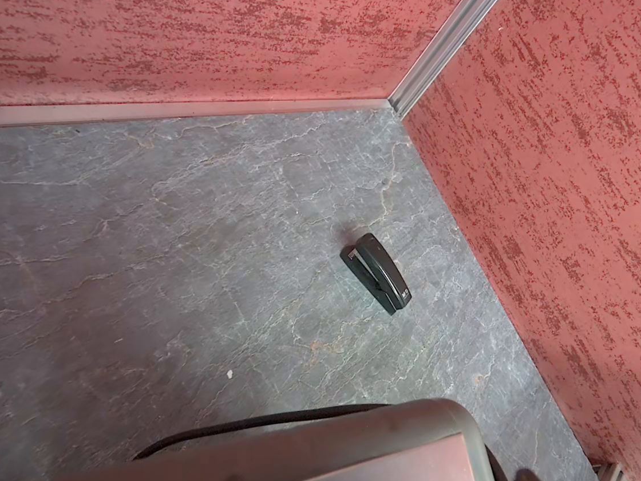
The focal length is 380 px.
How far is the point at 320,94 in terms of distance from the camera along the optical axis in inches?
25.41

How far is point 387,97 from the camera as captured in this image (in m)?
0.755

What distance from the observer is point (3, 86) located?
0.417m

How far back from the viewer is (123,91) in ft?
1.575

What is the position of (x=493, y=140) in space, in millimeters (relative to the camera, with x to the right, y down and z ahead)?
(300, -161, 641)

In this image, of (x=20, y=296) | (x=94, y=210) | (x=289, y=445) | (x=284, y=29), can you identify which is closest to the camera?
(x=289, y=445)

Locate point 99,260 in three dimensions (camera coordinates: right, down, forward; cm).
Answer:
(-19.6, 2.0, 38.8)

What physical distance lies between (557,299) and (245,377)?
1.713 feet

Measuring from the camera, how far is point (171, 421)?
1.146 feet

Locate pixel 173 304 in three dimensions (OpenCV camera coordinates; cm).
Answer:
(-13.8, 6.0, 39.6)

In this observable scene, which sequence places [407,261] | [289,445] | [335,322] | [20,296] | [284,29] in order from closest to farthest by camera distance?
1. [289,445]
2. [20,296]
3. [335,322]
4. [284,29]
5. [407,261]

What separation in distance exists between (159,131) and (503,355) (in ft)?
1.826

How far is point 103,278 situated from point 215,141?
0.663 feet

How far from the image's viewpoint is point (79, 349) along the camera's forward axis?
349mm

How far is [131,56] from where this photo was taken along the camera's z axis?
1.455 feet

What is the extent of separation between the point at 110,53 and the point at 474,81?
1.715ft

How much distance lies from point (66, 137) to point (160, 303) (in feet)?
0.590

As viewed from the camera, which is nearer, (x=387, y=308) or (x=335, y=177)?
(x=387, y=308)

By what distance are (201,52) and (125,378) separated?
33.2 centimetres

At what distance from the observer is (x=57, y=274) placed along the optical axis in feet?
1.209

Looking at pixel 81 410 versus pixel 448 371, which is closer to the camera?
pixel 81 410

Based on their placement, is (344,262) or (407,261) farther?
(407,261)

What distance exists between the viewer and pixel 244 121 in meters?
0.543
